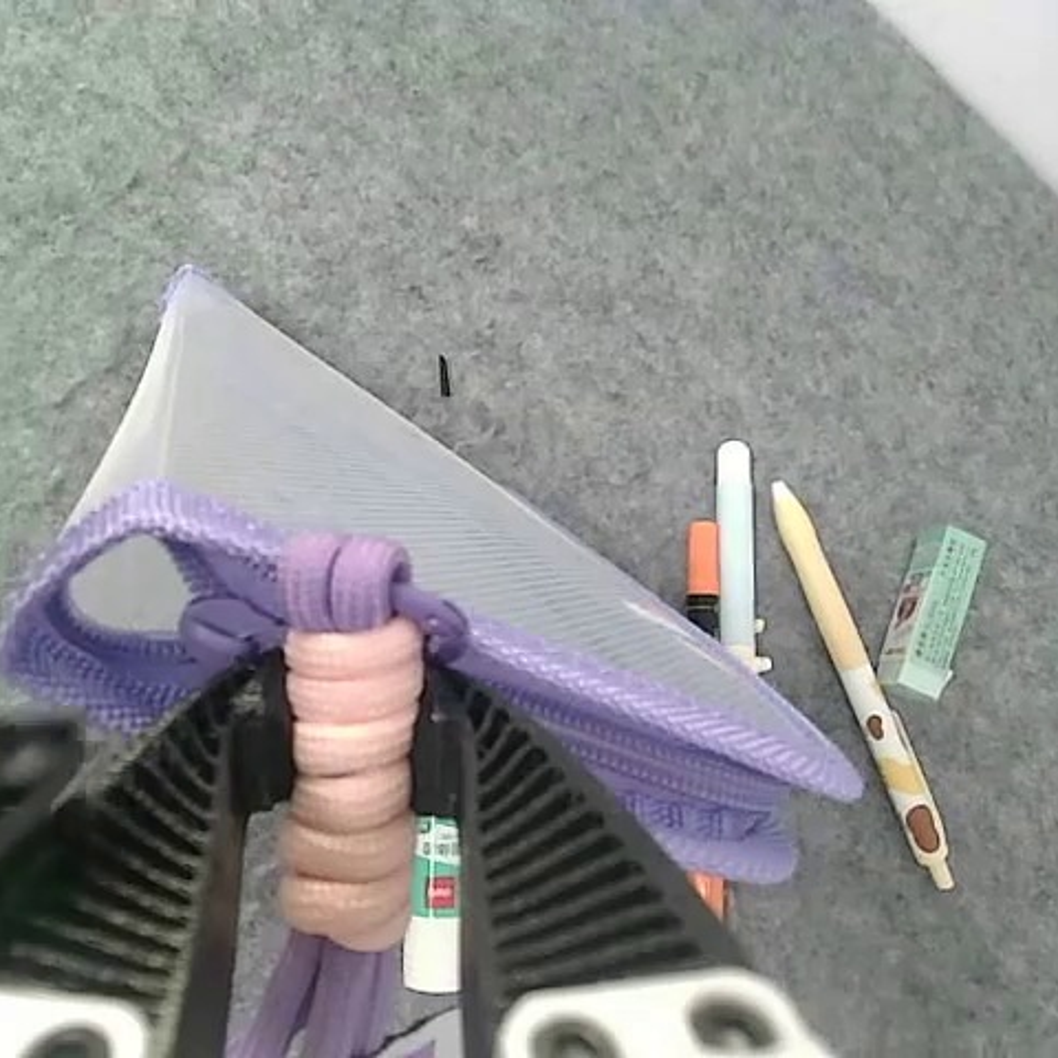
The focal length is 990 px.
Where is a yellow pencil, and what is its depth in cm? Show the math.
Position in the image: (856, 664)
Edges: (778, 482), (949, 888)
Apparent span = √((949 - 778)² + (888 - 482)²) = 441 px
Physical span ≈ 14.4 cm
Depth = focal length · physical span / apparent span = 990 · 14.4 / 441 = 32.3 cm
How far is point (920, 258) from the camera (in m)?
0.37
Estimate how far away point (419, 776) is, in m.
0.13
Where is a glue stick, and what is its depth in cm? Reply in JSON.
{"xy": [437, 884], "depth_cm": 30.5}
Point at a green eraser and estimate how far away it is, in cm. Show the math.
Position in the image: (933, 611)
Edges: (907, 693), (954, 528)
Apparent span = √((954 - 907)² + (693 - 528)²) = 172 px
Physical span ≈ 6.0 cm
Depth = focal length · physical span / apparent span = 990 · 6.0 / 172 = 34.5 cm
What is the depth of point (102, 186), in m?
0.33
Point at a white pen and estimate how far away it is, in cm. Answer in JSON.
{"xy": [735, 541], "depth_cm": 33.6}
